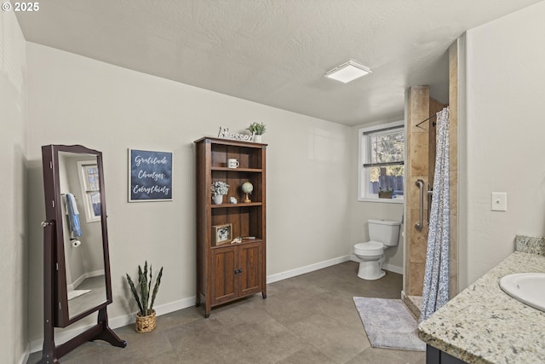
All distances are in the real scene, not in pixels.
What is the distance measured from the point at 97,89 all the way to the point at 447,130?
10.3 feet

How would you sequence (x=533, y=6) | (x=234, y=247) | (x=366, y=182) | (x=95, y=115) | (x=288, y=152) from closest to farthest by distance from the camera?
1. (x=533, y=6)
2. (x=95, y=115)
3. (x=234, y=247)
4. (x=288, y=152)
5. (x=366, y=182)

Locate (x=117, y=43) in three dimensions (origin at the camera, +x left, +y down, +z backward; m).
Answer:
(1.22, -1.09, -2.13)

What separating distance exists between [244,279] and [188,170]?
136cm

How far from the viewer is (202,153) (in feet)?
9.34

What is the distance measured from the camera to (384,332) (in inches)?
94.8

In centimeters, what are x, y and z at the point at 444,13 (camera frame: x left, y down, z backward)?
(-111, -108, -173)

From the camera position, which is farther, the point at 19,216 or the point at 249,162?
the point at 249,162

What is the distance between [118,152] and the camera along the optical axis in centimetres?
253

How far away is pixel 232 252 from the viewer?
294 centimetres

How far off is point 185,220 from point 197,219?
0.13 metres

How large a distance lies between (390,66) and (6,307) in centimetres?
333

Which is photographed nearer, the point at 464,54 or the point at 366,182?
the point at 464,54

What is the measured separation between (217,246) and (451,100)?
2.49 metres

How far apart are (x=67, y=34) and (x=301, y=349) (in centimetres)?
302

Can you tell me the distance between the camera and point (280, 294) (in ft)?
10.8

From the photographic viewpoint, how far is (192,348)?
2.21 metres

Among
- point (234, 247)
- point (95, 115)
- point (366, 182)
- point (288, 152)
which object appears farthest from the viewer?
point (366, 182)

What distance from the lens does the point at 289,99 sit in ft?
11.1

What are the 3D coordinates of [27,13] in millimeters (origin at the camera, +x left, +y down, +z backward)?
(1594, -1098, -1757)

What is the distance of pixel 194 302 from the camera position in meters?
2.99

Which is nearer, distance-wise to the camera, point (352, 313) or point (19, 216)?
point (19, 216)

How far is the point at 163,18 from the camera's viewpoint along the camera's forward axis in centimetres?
180
